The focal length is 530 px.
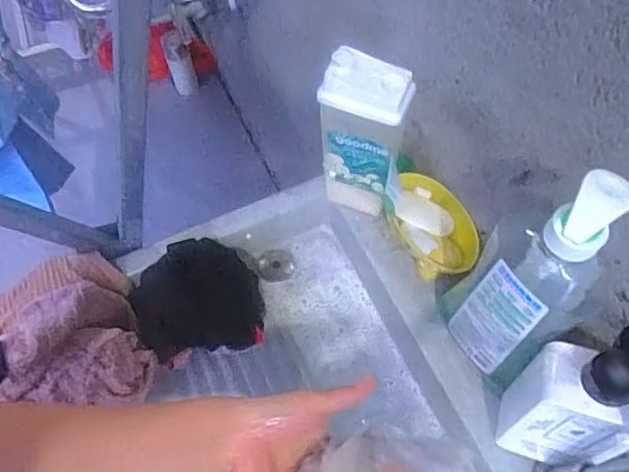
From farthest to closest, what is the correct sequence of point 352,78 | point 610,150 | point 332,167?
point 332,167 > point 352,78 > point 610,150

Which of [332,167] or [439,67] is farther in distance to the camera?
[332,167]

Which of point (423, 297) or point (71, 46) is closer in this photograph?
point (423, 297)

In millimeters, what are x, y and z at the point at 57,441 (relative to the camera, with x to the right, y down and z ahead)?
(-171, 137, 355)

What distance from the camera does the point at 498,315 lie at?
43.0 centimetres

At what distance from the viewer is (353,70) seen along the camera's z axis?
46.1cm

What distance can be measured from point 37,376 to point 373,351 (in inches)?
13.63

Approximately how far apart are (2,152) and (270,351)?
42.3 cm

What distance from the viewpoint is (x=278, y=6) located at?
1.133m

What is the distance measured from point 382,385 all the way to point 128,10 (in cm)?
116.3

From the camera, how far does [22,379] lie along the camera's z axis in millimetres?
485

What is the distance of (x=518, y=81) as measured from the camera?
1.334ft

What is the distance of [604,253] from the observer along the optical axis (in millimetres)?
384

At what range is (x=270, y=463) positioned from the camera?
422mm

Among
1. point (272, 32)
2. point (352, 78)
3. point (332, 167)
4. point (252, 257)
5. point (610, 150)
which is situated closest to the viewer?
point (610, 150)

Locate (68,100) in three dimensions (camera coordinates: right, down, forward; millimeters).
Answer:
(-862, -474, 1869)

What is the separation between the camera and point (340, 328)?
2.064 ft

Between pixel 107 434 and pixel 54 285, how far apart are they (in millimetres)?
230

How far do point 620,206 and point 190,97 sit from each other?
169.9 centimetres

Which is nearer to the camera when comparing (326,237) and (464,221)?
(464,221)

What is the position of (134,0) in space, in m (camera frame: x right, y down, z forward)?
(-0.437, -0.573, 1.297)

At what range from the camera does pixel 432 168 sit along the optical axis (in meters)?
0.600

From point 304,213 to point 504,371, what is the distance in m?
0.294
